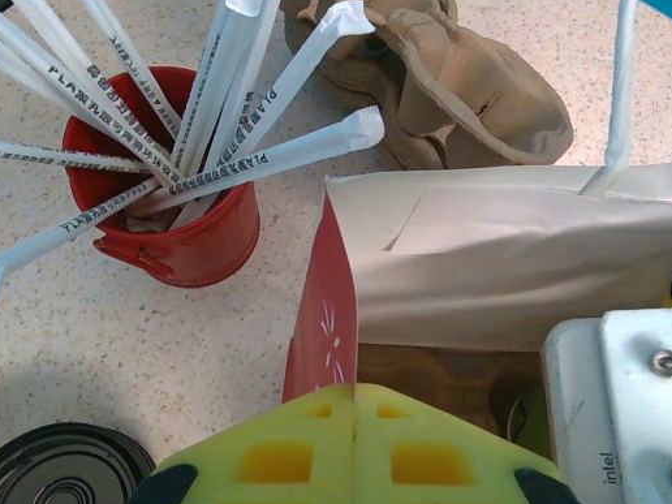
sideways alignment to the cup located at (201, 253) (millimeters)	left 86
the cup located at (201, 253) ahead of fingertips along the gripper's pointing direction (millimeters)	174
